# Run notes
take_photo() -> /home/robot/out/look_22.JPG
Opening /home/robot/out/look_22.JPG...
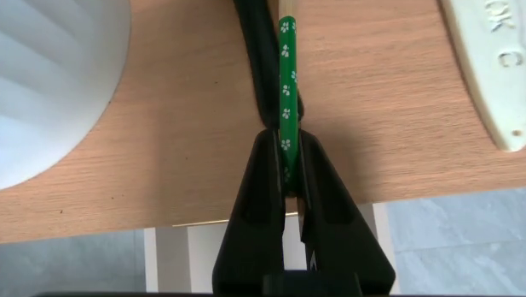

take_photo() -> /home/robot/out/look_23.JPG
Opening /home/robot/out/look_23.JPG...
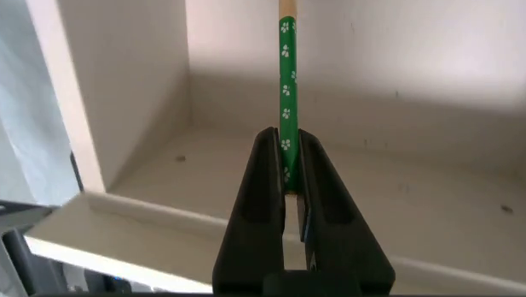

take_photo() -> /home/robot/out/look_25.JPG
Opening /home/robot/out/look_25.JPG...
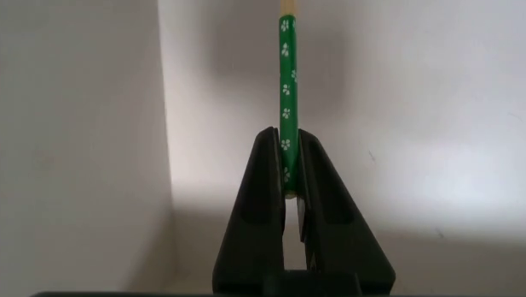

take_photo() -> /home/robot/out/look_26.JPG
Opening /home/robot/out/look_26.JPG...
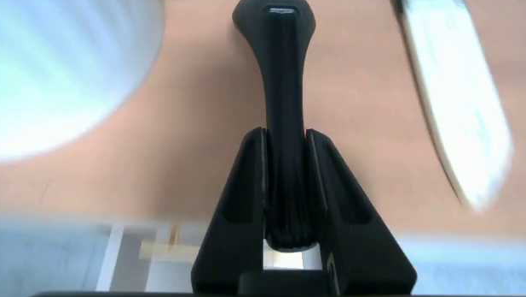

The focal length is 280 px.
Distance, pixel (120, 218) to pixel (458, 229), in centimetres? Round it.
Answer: Roughly 19 cm.
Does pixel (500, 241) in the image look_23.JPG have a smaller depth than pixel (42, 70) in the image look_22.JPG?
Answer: No.
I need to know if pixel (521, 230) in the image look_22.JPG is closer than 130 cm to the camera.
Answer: Yes.
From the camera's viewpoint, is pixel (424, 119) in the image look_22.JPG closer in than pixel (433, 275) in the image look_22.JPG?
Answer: Yes.
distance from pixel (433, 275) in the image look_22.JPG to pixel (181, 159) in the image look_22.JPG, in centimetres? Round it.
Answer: Roughly 93 cm.
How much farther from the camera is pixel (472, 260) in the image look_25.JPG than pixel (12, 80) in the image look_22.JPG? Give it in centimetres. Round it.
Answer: 7 cm.
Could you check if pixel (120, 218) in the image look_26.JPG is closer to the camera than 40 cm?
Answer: Yes.
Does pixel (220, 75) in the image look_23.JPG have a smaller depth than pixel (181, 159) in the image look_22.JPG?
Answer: No.
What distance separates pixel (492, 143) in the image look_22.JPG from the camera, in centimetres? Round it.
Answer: Roughly 15 cm.
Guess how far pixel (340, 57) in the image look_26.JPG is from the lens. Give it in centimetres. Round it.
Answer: Roughly 20 cm.
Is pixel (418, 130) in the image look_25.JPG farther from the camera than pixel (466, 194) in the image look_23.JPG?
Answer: No.
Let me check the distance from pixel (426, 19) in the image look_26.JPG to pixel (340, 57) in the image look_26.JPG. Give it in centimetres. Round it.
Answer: Roughly 8 cm.
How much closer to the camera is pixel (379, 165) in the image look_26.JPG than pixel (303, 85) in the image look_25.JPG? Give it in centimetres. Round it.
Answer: 3 cm.
